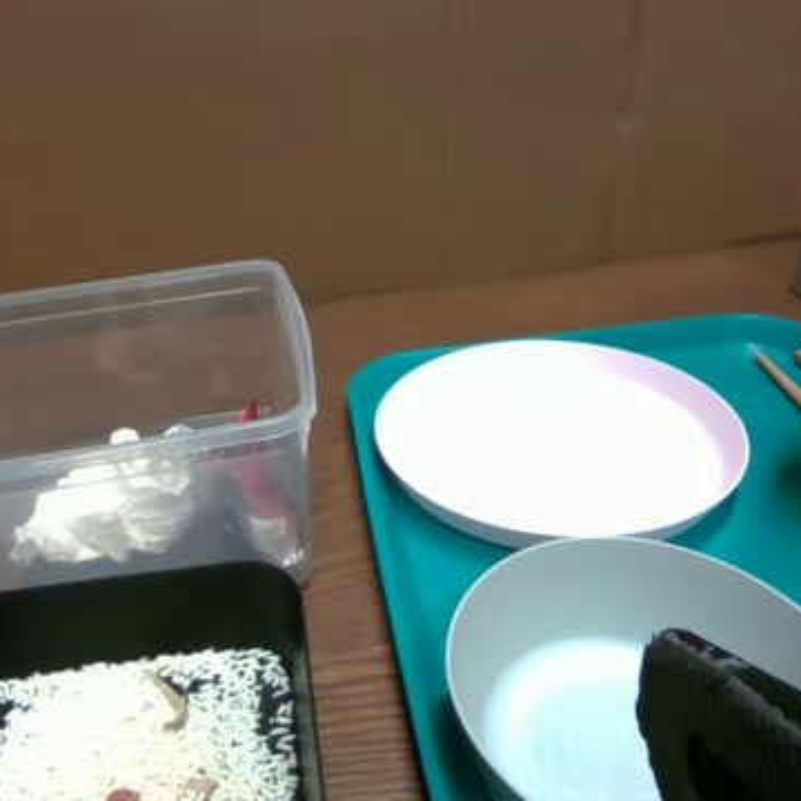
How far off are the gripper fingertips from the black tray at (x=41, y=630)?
Approximately 22.5 cm

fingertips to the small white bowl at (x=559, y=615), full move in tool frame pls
9.9 cm to the right; 11.9 cm down; 13.8 cm forward

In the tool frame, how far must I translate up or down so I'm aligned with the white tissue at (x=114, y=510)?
9.0 cm down

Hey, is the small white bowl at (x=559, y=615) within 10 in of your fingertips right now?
Yep

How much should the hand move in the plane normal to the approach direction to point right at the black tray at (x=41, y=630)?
10.2 cm to the left; 13.6 cm down

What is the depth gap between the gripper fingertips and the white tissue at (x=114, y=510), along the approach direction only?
Approximately 16.5 cm

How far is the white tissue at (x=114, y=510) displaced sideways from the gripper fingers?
7.1 cm to the left

